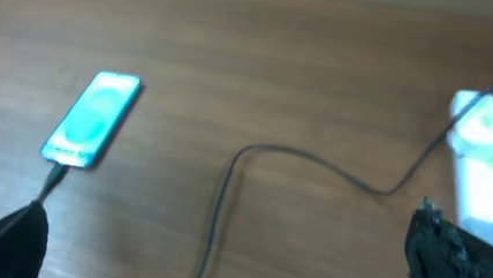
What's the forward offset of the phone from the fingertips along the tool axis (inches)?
11.9 inches
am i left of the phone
No
